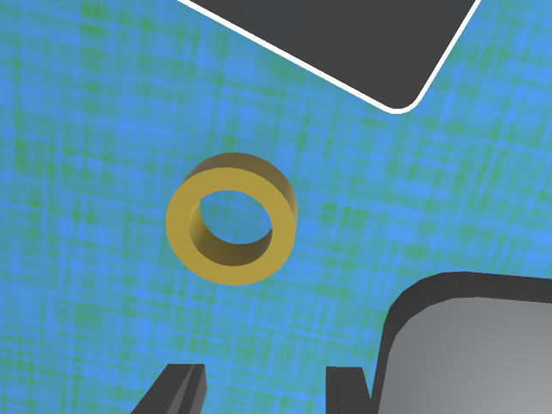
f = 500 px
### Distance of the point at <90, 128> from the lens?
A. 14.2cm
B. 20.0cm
B.

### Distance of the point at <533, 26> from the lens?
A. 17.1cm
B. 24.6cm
A.

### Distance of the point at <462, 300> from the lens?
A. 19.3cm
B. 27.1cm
A.

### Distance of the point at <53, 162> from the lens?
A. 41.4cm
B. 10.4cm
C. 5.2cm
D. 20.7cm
D.

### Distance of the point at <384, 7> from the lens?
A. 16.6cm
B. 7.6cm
A.

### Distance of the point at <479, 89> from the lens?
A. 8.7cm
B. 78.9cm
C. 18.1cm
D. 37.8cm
C.

